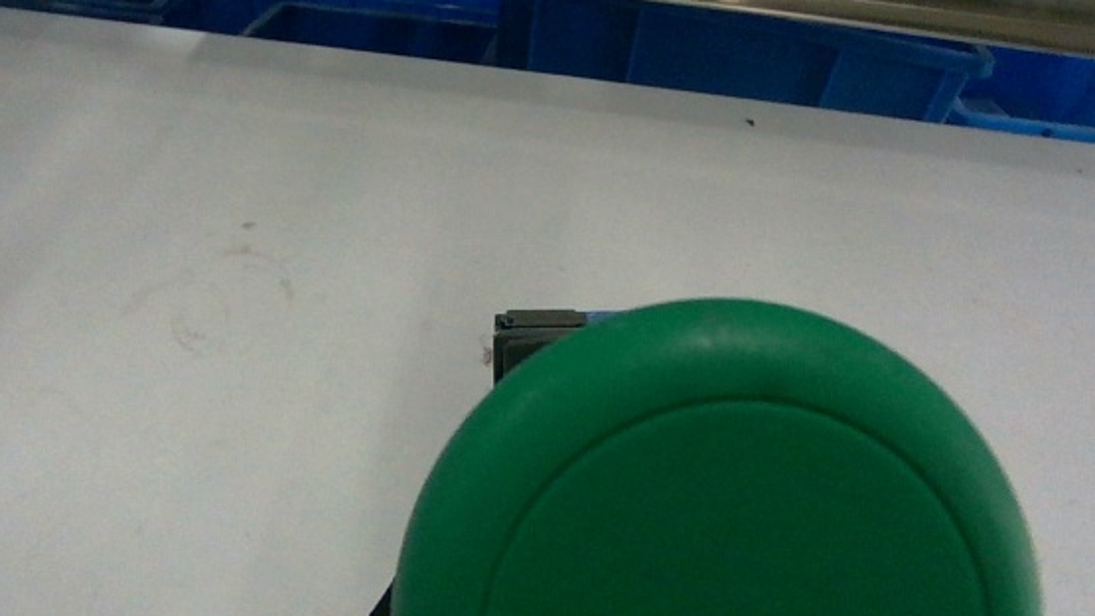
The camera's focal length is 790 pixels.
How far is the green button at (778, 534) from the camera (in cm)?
7.1
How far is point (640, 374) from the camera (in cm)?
6.6
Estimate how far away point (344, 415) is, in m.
0.348
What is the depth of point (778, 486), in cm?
6.6
